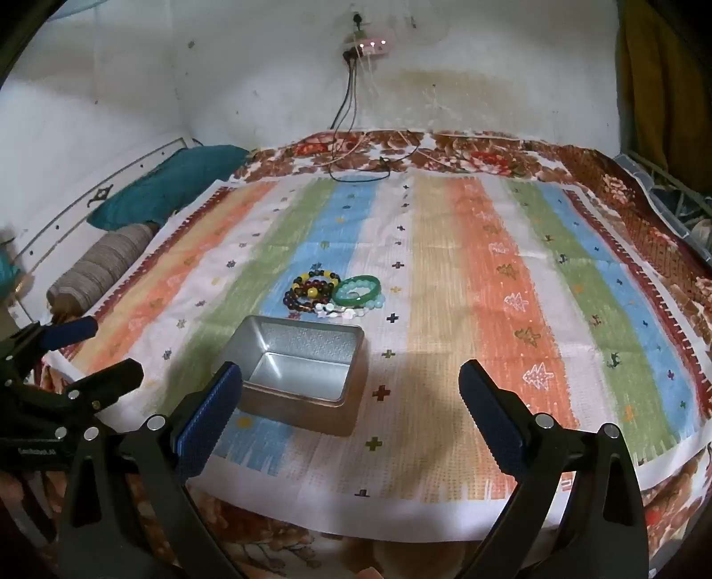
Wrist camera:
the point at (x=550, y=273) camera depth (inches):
15.6
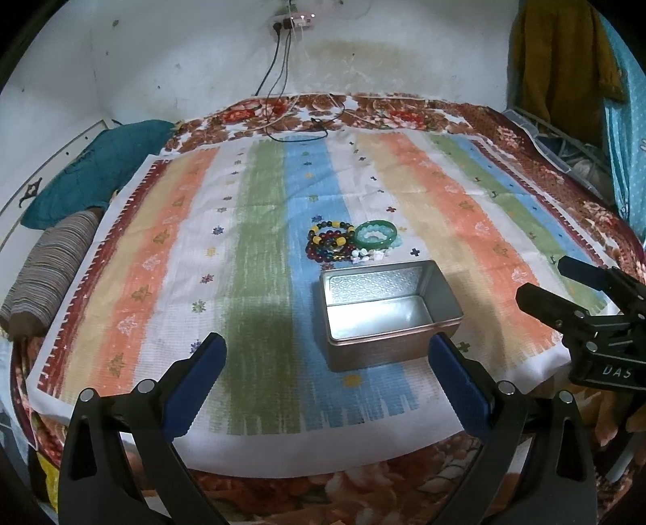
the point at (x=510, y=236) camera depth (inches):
16.5
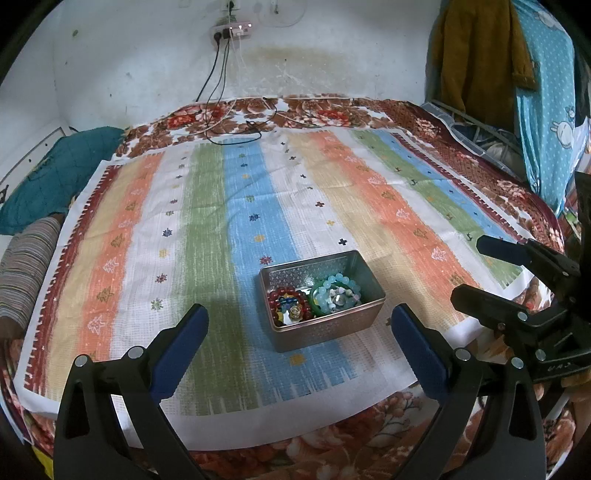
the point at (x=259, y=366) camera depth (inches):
9.8
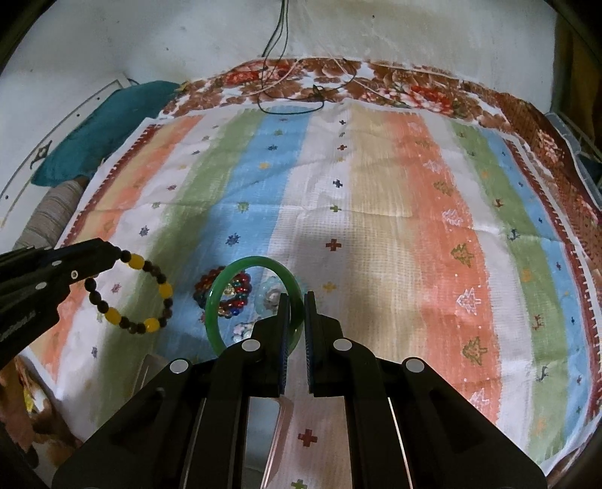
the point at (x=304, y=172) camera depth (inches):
15.1
